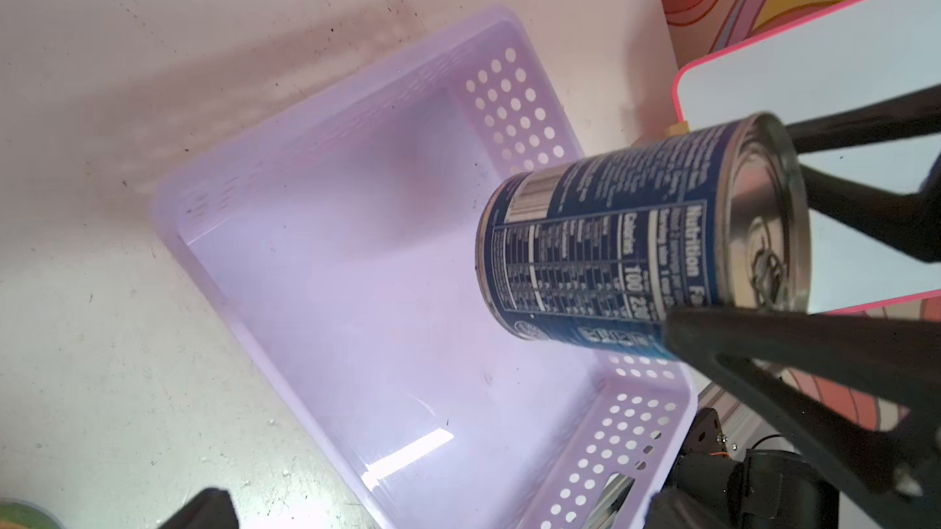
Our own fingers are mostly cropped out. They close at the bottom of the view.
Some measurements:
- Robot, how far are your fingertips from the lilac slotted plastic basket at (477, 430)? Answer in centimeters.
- 25.4 cm
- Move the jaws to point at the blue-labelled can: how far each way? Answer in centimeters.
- Right 6.8 cm, then up 2.8 cm
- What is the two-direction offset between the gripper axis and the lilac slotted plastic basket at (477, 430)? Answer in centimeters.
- Right 3.2 cm, then down 16.9 cm
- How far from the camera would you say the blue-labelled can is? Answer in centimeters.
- 15.5 cm
